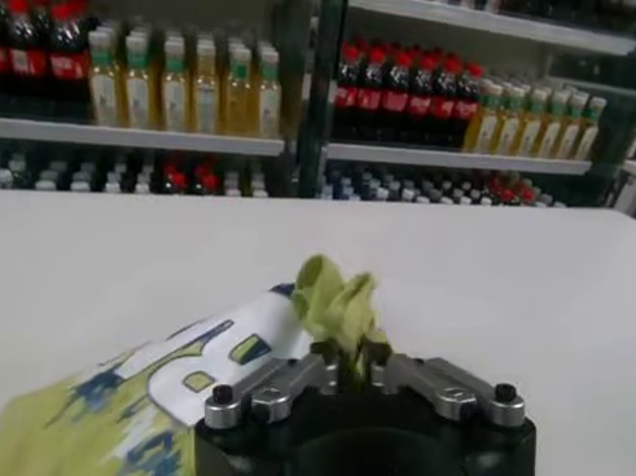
Between the spot at pixel [632, 348] and the spot at pixel [106, 207], which is nearer the lens?
A) the spot at pixel [632, 348]
B) the spot at pixel [106, 207]
Answer: A) the spot at pixel [632, 348]
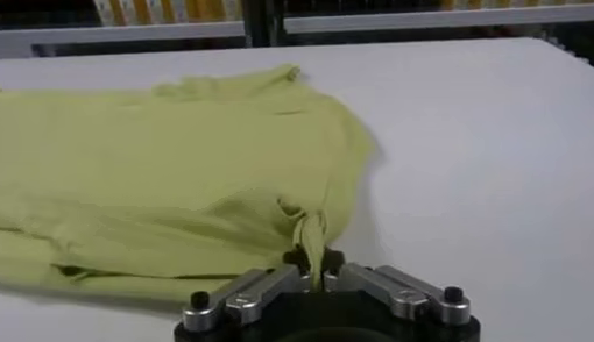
Between the spot at pixel [588, 70] and the spot at pixel [107, 156], which is nearer the lens?
A) the spot at pixel [107, 156]
B) the spot at pixel [588, 70]
Answer: A) the spot at pixel [107, 156]
